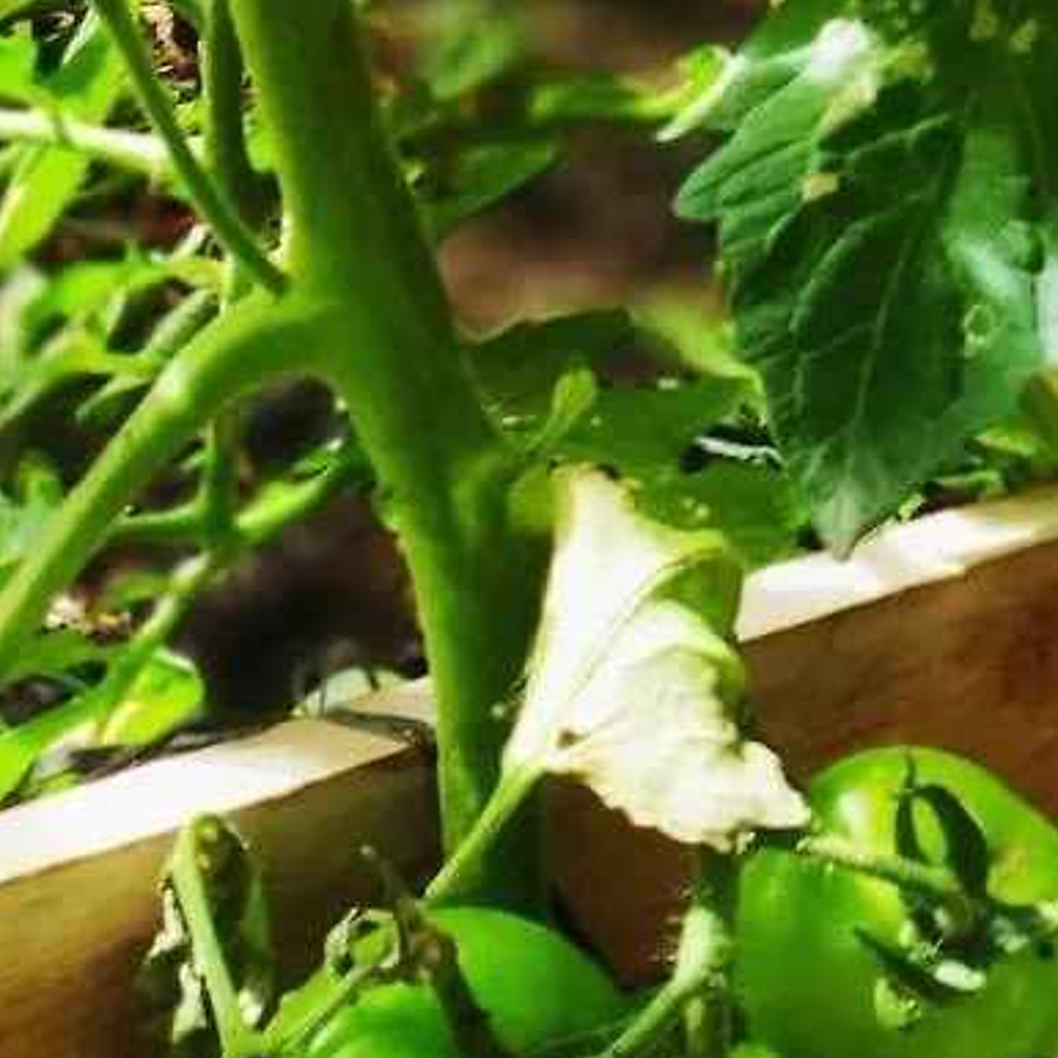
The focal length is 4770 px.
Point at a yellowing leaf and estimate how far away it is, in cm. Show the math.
Pixel: (647, 674)
Opposite edges: (570, 471), (707, 845)
Apparent size = sqrt((707 - 570)**2 + (845 - 471)**2) = 398 px
True size ~ 5.3 cm
Depth = focal length * true size / apparent size = 4770 * 5.3 / 398 = 63.5 cm
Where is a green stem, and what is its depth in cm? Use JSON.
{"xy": [72, 548], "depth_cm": 66.4}
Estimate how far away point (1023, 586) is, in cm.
73.7
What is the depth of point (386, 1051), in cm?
63.1
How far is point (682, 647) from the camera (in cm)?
63.2
